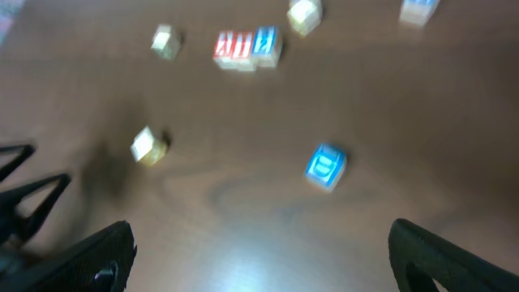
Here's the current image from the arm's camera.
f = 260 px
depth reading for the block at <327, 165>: 0.267m
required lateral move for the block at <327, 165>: Right
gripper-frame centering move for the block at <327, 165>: 0.070m right and 0.058m down
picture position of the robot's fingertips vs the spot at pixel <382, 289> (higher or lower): Higher
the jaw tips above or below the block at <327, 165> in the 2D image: Below
